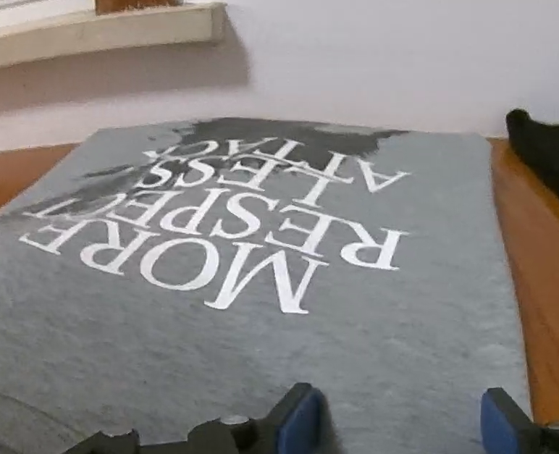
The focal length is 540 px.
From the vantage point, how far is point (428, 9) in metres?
0.393

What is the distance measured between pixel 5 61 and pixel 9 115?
0.239ft

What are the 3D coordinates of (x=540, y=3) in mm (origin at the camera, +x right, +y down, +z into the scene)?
(200, -188, 374)

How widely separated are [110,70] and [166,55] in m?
0.055

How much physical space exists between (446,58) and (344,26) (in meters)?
0.086

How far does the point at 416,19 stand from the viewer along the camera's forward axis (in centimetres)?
39.8

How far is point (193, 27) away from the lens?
1.291 feet

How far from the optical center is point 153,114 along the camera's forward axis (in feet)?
1.511

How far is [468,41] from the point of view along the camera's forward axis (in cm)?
39.9

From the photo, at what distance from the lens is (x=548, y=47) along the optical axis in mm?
387

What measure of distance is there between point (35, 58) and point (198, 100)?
0.152m

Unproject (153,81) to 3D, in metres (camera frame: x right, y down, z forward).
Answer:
(-0.112, -0.125, 0.448)

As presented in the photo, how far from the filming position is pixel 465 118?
423 mm

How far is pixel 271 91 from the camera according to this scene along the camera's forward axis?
439 millimetres

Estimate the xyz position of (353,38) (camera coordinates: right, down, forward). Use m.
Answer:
(0.054, -0.152, 0.412)

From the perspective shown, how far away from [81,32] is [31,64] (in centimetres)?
9.2

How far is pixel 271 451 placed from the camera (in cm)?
9.5

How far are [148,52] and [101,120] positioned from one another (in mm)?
77
